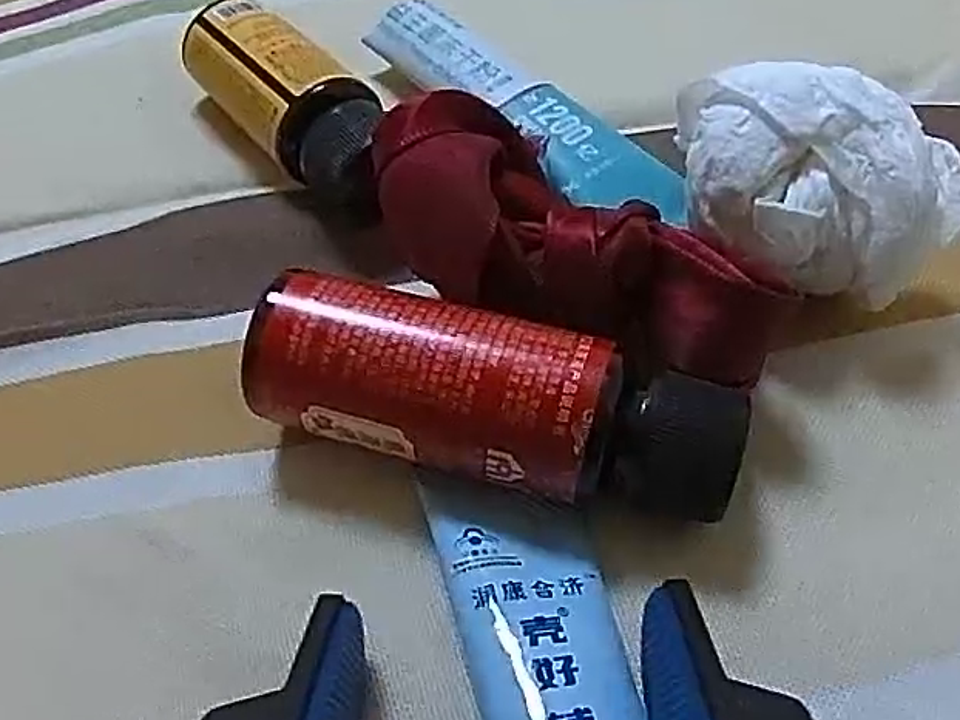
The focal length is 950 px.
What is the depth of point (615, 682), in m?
0.115
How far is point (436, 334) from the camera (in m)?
0.130
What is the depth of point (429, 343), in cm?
12.9
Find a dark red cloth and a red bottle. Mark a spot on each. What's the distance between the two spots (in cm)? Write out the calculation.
Dark red cloth: at (474, 217), depth ≈ 13.6 cm
Red bottle: at (414, 377), depth ≈ 12.8 cm
Difference in the image plane ≈ 2.5 cm
Depth difference = 13.6 − 12.8 = 0.8 cm
Distance = √(difference in the image plane² + depth difference²) = √(2.5² + 0.8²) = 2.6 cm
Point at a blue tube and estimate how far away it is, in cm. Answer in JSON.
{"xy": [561, 713], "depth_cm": 11.0}
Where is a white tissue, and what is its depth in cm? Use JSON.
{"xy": [809, 169], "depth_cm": 14.0}
